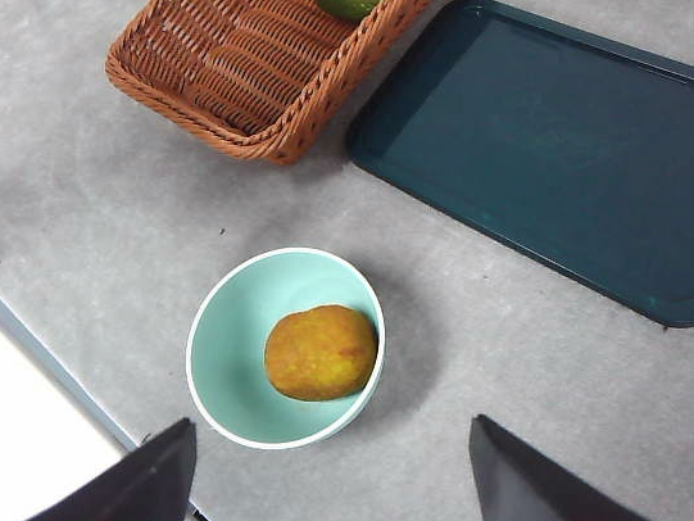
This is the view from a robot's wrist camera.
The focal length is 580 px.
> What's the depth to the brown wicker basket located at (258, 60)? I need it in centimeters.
48.1 cm
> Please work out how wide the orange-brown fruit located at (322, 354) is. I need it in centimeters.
6.8 cm
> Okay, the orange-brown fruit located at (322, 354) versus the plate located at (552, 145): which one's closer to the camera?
the orange-brown fruit
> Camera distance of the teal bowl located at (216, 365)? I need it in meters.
0.357 m
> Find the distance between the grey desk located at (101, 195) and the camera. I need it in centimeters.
48.7 cm
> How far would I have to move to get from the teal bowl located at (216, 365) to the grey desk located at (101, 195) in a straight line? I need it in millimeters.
219 mm
